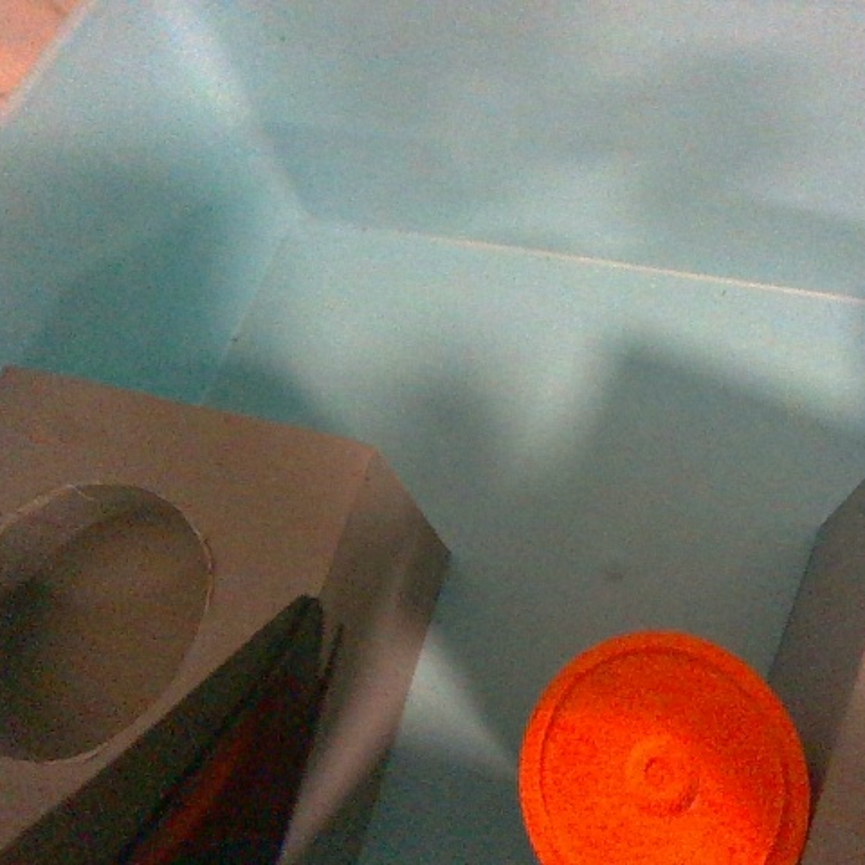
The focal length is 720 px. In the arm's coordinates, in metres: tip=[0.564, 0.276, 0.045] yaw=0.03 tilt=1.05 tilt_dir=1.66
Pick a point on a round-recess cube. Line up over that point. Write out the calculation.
Round-recess cube: at (105, 597)
Going straight down, the gripper lands at: (577, 644)
Gap right in the image: about -0.091 m
Gap up in the image: about 0.011 m
Image right, in the arm's axes = (cos(yaw), sin(yaw)) = (cos(0.03), sin(0.03)) = (1.000, 0.030)
Image up, in the arm's axes = (-sin(yaw), cos(yaw)) = (-0.030, 1.000)
Move = gap right * image right + gap up * image up = -0.091 * (1.000, 0.030) + 0.011 * (-0.030, 1.000) = (-0.091, 0.008) m
Target = tip + move = (0.564, 0.276) + (-0.091, 0.008) = (0.473, 0.284) m
Distance to move = sqrt((-0.091)^2 + 0.008^2) = 0.091 m
Already lined up (within 0.02 m)? 0.091 >= 0.02, so no
